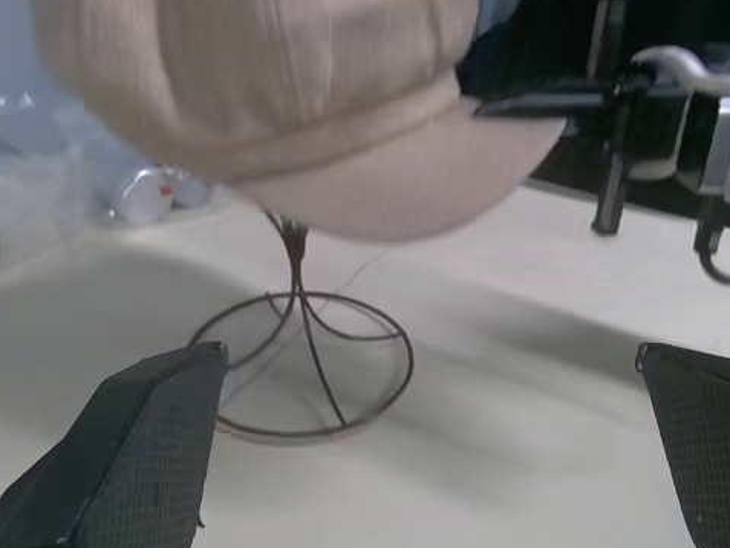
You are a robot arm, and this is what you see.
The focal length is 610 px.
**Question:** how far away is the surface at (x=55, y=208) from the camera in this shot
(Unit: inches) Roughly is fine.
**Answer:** 21 in.

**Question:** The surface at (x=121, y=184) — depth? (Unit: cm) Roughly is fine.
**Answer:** 54 cm.

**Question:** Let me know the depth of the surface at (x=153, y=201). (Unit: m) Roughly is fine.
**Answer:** 0.56 m.

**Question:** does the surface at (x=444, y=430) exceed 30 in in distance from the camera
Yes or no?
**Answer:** No.

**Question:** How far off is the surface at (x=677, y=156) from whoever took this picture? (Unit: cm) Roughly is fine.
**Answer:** 30 cm.

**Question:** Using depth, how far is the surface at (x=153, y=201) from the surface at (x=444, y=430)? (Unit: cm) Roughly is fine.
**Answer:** 35 cm.

